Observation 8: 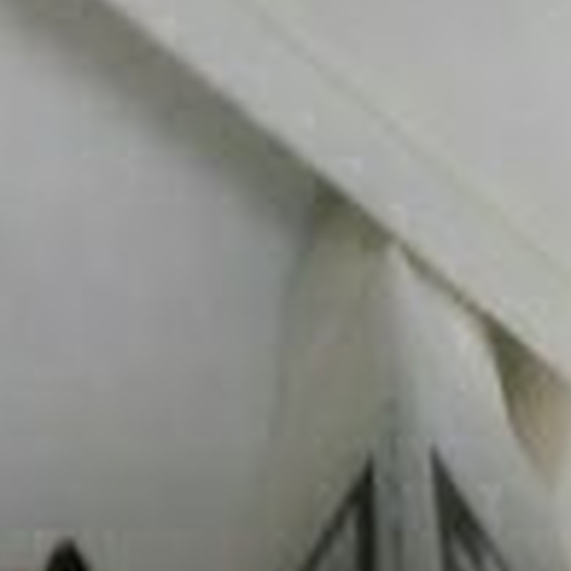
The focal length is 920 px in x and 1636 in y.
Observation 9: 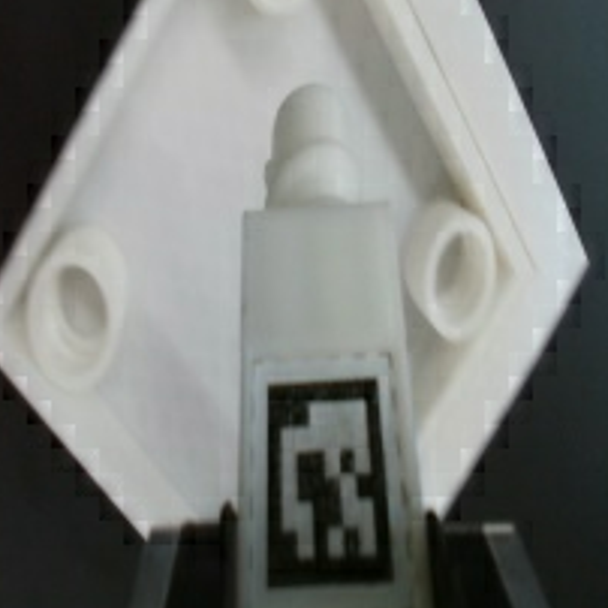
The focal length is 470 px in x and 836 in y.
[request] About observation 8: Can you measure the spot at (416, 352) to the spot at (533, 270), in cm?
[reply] 2.9 cm
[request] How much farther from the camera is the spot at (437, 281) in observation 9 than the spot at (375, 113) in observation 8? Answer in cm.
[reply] 12.2 cm
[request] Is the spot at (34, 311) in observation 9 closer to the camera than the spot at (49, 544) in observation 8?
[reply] No
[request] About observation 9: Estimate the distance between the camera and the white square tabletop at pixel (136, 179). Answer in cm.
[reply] 20.6 cm
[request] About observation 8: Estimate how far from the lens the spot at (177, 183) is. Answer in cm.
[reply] 14.0 cm
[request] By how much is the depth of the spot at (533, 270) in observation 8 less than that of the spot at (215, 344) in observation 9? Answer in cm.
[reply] 11.3 cm
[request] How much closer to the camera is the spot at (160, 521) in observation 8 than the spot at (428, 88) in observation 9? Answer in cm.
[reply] 4.7 cm
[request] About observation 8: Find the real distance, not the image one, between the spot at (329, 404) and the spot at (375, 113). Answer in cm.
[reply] 2.3 cm
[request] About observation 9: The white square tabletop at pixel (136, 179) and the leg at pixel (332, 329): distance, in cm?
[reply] 14.9 cm
